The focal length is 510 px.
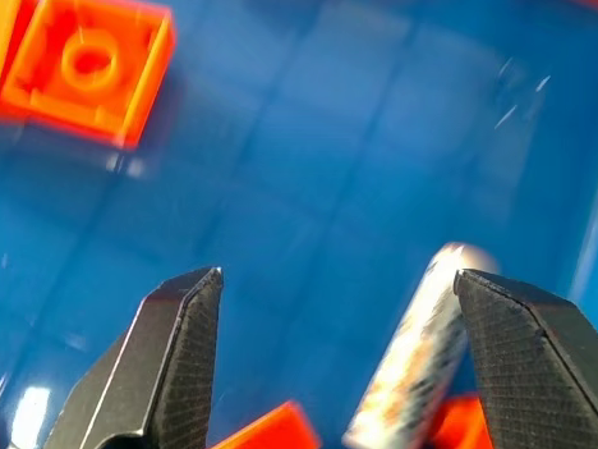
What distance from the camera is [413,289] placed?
138 mm

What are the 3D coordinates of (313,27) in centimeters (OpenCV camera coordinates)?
(0.4, -6.2, 16.2)

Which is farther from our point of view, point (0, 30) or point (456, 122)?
point (456, 122)

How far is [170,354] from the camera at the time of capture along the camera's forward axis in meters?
0.068

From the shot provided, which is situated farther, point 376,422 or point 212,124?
point 212,124

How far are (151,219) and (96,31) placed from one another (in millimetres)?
53

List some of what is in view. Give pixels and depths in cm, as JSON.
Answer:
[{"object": "silver battery", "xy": [419, 357], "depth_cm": 12.1}]

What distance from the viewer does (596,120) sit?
0.529 feet

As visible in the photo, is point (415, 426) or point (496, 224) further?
point (496, 224)

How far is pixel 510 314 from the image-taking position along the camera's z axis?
0.275ft

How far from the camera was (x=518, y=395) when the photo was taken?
3.09 inches

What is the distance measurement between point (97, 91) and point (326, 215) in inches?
2.75

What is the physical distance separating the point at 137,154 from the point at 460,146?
3.73 inches

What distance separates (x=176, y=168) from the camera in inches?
5.62

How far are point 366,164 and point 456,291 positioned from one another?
0.055m

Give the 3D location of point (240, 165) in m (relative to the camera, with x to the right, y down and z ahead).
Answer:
(-0.017, -0.017, 0.146)

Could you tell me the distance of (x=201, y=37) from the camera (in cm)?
15.6

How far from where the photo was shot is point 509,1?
171 mm
